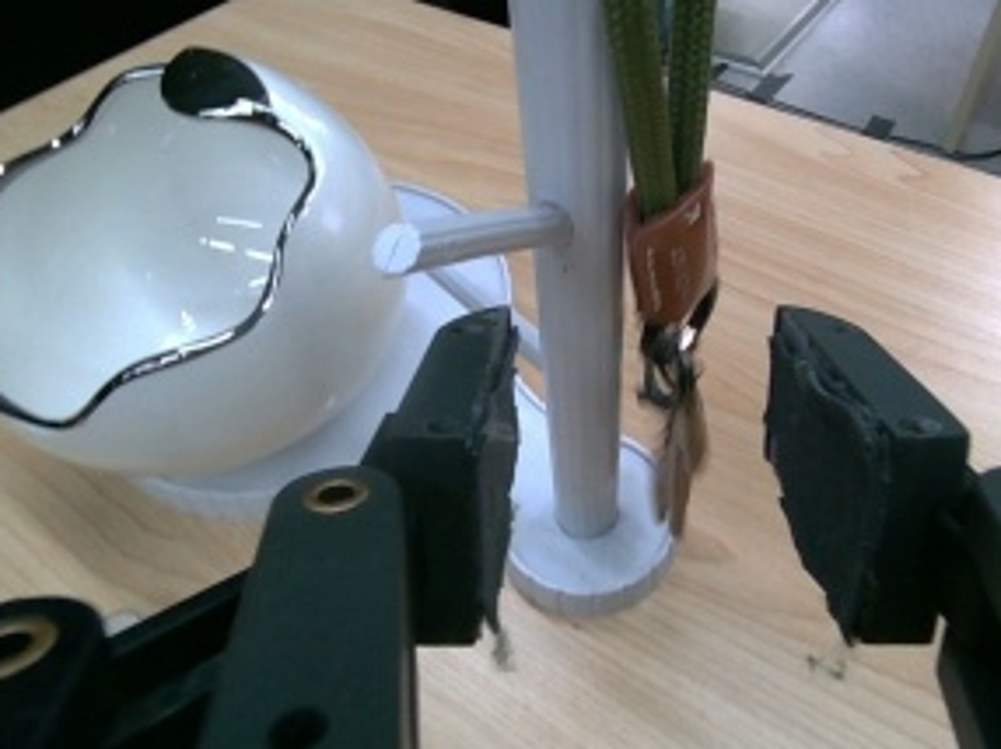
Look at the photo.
Can I get the width of the bowl-shaped dish (inches)?

Roughly 4.8 inches.

